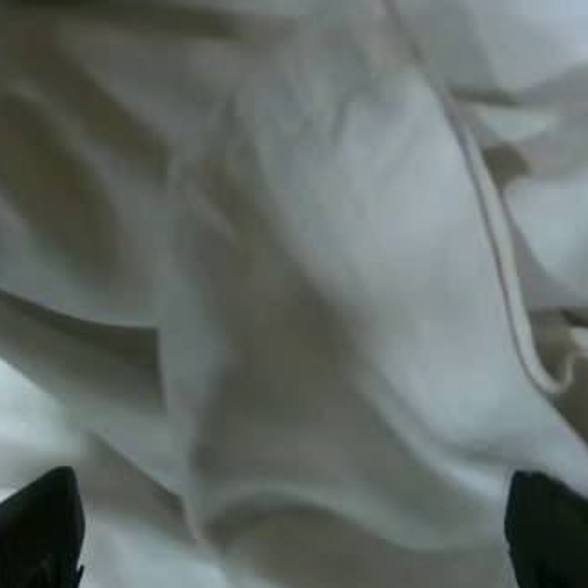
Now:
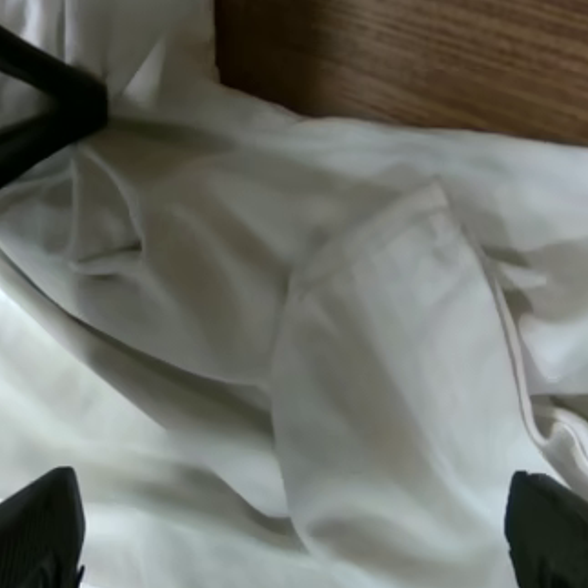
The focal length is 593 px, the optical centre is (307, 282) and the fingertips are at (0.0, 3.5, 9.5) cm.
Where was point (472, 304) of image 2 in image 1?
[430, 171]
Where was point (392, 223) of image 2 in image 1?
[302, 55]
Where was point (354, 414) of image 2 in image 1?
[269, 355]
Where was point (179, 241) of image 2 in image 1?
[28, 132]
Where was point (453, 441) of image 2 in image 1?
[411, 386]
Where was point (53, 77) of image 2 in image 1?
out of view
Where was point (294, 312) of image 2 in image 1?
[173, 213]
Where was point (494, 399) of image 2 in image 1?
[470, 319]
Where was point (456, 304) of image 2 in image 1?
[405, 174]
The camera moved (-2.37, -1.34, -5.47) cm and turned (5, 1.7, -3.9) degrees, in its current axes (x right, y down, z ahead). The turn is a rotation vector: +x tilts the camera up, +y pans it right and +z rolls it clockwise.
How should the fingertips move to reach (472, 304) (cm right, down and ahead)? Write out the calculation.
In image 1: (430, 171)
Lens distortion: small
With the camera's turn undone = (430, 171) rotated by (-5, -1.7, 3.9) degrees = (416, 232)
Disparity in y = 232 - 304 = -72 px
Pixels from centre = 232 - 282 = -50 px
Depth = (focal length * move down - pixels from centre * move ahead) / disparity = (593 * (-1.34) - (-50) * (-5.47)) / (-72) = (-794.62 - 273.5) / (-72) = -1068.12 / (-72) = 14.8 cm
Right of the camera = (x - centre x) * depth / focal length = (472 - 307) * 14.8 / 593 = 4.1 cm
Down from the camera = (y - centre y) * depth / focal length = (304 - 282) * 14.8 / 593 = 0.5 cm
Offset = (right, down, depth) - fingertips = (4.1, 0.5, 14.8) - (0.0, 3.5, 9.5) = (4.1, -3.0, 5.3) cm
Between the fingers? no
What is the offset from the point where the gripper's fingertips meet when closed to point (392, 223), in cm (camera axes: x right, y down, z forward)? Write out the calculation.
In image 1: (302, 55)
Lens distortion: small
With the camera's turn undone = (302, 55) rotated by (-5, -1.7, 3.9) degrees = (298, 112)
Disparity in y = 112 - 223 = -111 px
Pixels from centre = 112 - 282 = -170 px
Depth = (focal length * move down - pixels from centre * move ahead) / disparity = (593 * (-1.34) - (-170) * (-5.47)) / (-111) = (-794.62 - 929.9) / (-111) = -1724.52 / (-111) = 15.5 cm
Right of the camera = (x - centre x) * depth / focal length = (392 - 307) * 15.5 / 593 = 2.2 cm
Down from the camera = (y - centre y) * depth / focal length = (223 - 282) * 15.5 / 593 = -1.5 cm
Offset = (right, down, depth) - fingertips = (2.2, -1.5, 15.5) - (0.0, 3.5, 9.5) = (2.2, -5.0, 6.0) cm
Between the fingers? no
